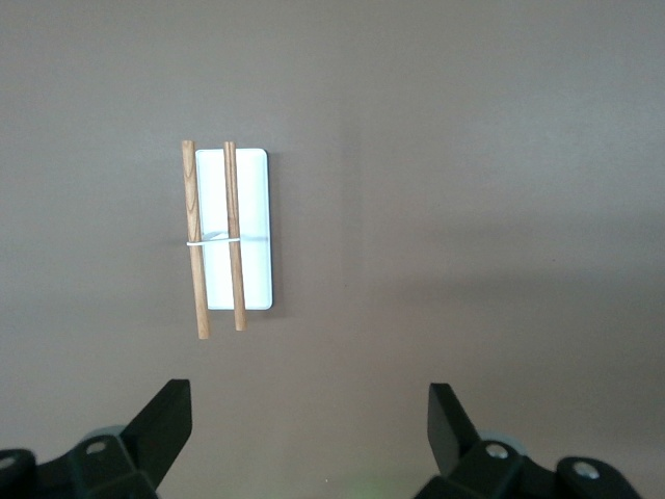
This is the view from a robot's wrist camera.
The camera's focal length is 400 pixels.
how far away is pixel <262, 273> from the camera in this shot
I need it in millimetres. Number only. 609
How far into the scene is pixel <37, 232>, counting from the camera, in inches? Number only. 24.3
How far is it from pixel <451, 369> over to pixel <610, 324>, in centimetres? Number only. 24.9
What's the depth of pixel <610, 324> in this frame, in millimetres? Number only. 608
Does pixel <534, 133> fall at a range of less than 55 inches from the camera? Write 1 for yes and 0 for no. 1
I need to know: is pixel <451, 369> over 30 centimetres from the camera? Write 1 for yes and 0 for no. 1
